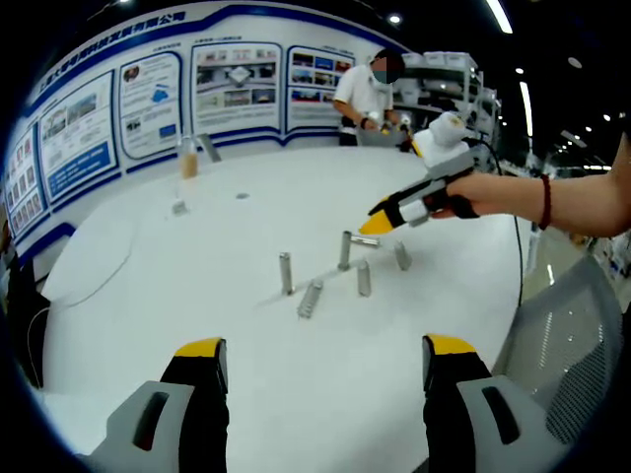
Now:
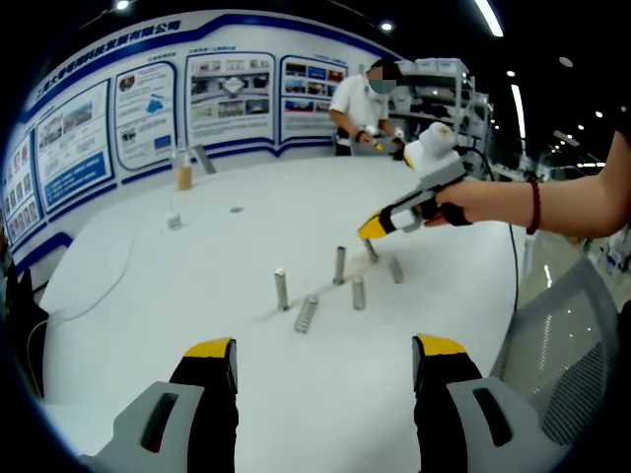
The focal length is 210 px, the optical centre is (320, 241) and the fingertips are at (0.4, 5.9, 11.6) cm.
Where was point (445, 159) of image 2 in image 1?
[455, 149]
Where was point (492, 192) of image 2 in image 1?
[502, 186]
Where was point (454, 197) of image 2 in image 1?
[463, 189]
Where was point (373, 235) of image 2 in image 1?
[379, 227]
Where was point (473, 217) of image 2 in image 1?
[482, 210]
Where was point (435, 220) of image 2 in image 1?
[442, 212]
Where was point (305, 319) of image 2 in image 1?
[309, 304]
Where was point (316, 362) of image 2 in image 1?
[320, 348]
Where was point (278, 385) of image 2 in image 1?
[279, 371]
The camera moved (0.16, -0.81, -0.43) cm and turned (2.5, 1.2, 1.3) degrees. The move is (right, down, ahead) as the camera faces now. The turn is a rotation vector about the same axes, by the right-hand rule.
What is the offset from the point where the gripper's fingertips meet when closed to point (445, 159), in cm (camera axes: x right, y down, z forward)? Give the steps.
In image 1: (455, 149)
Lens distortion: too large to triangulate
Depth by eye ≈ 20.7 cm
Right of the camera ≈ 15.1 cm
Down from the camera ≈ -10.0 cm
Offset = (right, down, depth) − fingertips = (15.1, -10.0, 20.7) − (0.4, 5.9, 11.6) = (14.7, -15.9, 9.1) cm
If I closed now, would that point be between the fingertips? no
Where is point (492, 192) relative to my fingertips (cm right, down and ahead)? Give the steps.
In image 1: (502, 186)
Lens distortion: too large to triangulate
Depth by eye ≈ 18.5 cm
Right of the camera ≈ 20.8 cm
Down from the camera ≈ -5.9 cm
Offset = (right, down, depth) − fingertips = (20.8, -5.9, 18.5) − (0.4, 5.9, 11.6) = (20.4, -11.8, 6.9) cm
If I closed now, would that point be between the fingertips? no
